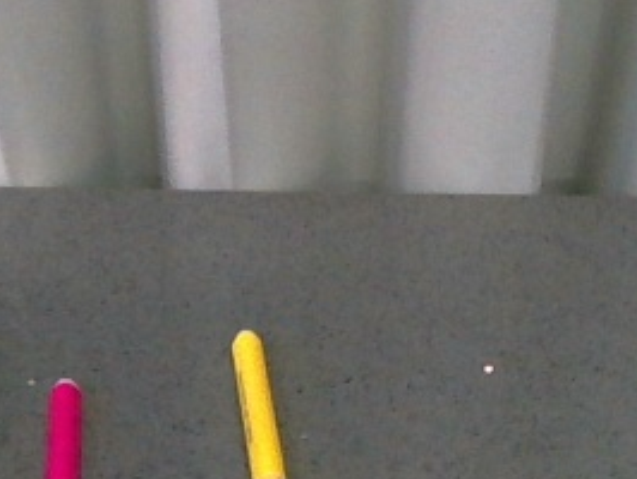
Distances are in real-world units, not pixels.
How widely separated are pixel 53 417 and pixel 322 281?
18.1 centimetres

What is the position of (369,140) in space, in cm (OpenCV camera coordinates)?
(3.6, -7.3, 69.0)

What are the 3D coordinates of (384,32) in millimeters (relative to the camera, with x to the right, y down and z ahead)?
(43, -138, 628)

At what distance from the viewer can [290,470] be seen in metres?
0.463

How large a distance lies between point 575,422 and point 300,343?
0.479ft

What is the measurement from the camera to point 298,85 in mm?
629

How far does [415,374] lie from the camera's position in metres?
0.516

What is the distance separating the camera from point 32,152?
2.109 feet

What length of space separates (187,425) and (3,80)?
0.866 feet

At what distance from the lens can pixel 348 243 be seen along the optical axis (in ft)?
2.007

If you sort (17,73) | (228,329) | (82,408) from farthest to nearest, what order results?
(17,73), (228,329), (82,408)

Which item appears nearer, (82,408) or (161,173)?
(82,408)

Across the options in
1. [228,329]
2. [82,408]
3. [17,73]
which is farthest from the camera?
[17,73]

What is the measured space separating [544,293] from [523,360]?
0.061m

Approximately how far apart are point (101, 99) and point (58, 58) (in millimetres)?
49

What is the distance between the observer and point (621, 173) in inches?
27.28

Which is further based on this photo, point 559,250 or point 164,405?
point 559,250

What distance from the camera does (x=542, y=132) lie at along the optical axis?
0.648 meters

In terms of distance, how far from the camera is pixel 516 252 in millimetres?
606

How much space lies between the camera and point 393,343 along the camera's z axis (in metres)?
0.534

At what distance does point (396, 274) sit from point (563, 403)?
0.128m

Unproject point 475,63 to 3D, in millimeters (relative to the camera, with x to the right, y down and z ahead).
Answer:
(99, -113, 608)
